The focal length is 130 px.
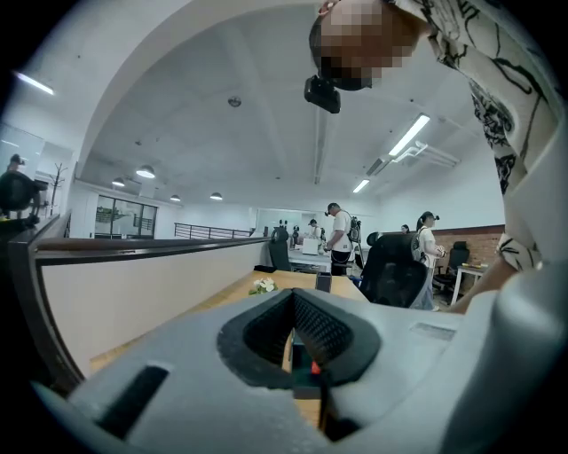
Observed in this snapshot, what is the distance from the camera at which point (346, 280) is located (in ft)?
3.343

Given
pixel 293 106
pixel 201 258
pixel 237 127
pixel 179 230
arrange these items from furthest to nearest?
pixel 179 230 → pixel 237 127 → pixel 293 106 → pixel 201 258

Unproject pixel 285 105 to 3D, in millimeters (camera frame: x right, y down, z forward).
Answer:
(-33, -2381, 2150)

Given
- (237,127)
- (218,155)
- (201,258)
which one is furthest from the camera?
(218,155)

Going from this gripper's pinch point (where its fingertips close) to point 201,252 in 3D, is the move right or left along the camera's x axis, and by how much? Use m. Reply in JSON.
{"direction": "left", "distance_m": 0.391}

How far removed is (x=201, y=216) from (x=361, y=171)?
285.79 inches

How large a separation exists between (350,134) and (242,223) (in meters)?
5.101

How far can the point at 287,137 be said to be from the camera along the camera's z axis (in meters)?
3.174

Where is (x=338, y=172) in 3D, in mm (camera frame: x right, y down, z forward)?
(1914, -1949, 4600)

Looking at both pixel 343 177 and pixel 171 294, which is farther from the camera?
pixel 343 177

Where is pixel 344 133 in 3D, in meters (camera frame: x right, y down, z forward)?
(1.336, -2.119, 2.599)

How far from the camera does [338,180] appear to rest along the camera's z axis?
529.1 centimetres

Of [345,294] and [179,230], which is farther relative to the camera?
[179,230]

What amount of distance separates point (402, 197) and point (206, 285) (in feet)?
18.424

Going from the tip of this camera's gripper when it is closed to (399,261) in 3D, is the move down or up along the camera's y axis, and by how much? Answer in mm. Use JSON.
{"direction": "down", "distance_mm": 171}

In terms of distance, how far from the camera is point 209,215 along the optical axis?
19.383ft

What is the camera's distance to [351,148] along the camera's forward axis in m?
3.096

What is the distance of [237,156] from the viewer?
13.587ft

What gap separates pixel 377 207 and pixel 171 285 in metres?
6.589

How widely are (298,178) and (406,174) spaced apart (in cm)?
402.2

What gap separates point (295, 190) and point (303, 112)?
3.424 metres

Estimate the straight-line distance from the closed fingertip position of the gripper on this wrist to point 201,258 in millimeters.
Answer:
581

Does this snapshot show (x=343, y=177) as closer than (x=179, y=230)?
Yes

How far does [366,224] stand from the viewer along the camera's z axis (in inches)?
207.37

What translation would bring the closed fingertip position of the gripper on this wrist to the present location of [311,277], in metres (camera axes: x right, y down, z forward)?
(0.199, 0.398, 0.987)

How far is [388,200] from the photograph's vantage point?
15.201ft

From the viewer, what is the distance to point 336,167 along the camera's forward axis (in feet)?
13.888
